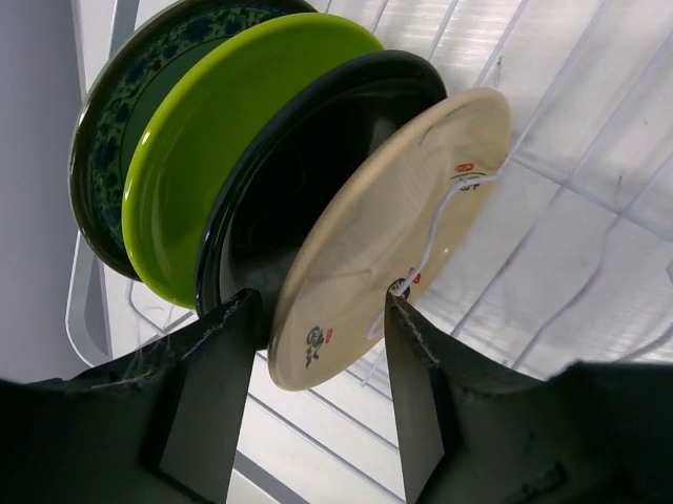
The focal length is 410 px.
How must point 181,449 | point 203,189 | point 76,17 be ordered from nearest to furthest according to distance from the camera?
point 181,449, point 203,189, point 76,17

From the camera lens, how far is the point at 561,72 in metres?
0.20

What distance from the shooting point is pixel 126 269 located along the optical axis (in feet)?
0.61

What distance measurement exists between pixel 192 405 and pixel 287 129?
8.4 cm

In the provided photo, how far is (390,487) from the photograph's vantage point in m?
0.33

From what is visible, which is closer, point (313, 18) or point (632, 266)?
point (313, 18)

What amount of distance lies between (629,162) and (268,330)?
0.19 meters

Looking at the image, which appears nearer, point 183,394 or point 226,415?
point 183,394

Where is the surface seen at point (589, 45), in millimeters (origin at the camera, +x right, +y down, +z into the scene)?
(121, -101, 196)

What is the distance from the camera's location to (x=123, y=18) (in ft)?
0.94

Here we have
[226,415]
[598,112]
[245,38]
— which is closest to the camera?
[226,415]

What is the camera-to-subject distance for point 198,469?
0.287ft

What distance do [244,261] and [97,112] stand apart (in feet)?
0.25

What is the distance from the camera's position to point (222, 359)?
0.10m

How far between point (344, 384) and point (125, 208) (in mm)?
216

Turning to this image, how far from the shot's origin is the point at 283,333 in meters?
0.14

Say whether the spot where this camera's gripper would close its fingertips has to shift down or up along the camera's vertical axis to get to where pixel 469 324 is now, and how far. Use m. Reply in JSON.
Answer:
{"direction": "down", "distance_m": 0.027}

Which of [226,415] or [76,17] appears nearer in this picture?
[226,415]

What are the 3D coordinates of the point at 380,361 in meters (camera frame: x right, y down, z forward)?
(0.031, 0.075, 0.294)

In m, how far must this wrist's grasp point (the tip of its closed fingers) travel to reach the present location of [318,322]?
0.01

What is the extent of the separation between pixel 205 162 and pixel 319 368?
10.2cm

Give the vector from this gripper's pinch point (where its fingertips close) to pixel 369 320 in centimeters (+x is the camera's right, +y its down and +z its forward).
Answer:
(2.2, 1.5, 5.2)

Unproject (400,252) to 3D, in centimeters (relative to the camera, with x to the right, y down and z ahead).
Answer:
(2.8, -0.1, 18.5)

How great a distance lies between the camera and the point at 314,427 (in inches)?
13.24

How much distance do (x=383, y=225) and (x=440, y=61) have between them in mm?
121

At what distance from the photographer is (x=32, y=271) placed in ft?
1.18

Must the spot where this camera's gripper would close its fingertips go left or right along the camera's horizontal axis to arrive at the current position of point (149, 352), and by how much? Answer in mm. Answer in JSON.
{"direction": "left", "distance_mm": 35}
